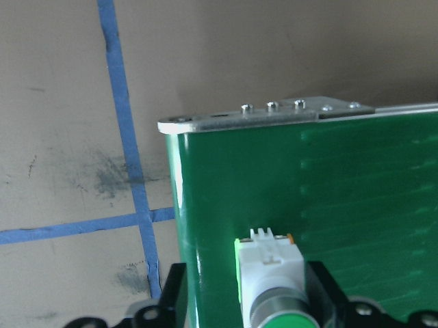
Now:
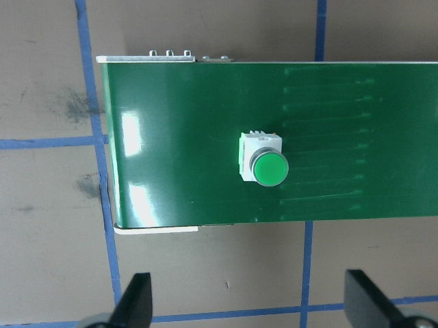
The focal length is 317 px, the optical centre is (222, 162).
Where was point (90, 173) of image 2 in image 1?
[134, 262]
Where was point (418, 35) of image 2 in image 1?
out of view
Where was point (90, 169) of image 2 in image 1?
[134, 256]
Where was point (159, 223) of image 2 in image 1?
out of view
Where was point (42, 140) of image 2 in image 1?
[63, 226]
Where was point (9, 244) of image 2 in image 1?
out of view
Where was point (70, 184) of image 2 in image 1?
[107, 279]
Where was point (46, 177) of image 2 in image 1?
[72, 273]
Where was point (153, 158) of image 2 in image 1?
hidden
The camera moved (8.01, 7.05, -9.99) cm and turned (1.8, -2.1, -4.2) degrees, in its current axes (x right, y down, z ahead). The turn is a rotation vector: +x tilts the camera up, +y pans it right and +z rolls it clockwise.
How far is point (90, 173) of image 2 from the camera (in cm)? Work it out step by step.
Match in image 1: (134, 262)
Lens distortion: small
Without the rotation = (134, 262) rotated by (-1.8, 2.1, 4.2) degrees = (138, 266)
Shift in y = 266 - 173 = 93 px
Pixels from centre = 266 - 162 = 104 px
Depth = (focal length * move down - pixels from centre * move ahead) / shift = (317 * 7.05 - 104 * (-9.99)) / 93 = (2234.85 - (-1038.96)) / 93 = 3273.81 / 93 = 35.2 cm
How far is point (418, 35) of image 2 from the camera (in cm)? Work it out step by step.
Match in image 1: out of view, so can't triangulate
Estimated depth ≈ 33.9 cm
